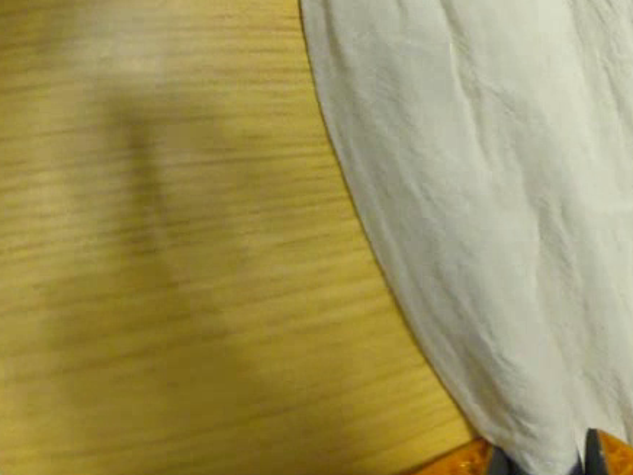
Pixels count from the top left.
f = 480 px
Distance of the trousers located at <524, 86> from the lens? around 12.5 cm
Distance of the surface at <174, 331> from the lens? around 10.0 cm
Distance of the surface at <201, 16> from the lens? around 10.7 cm
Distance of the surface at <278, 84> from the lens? around 11.5 cm
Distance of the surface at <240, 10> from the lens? around 11.2 cm
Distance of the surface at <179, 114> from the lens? around 10.5 cm
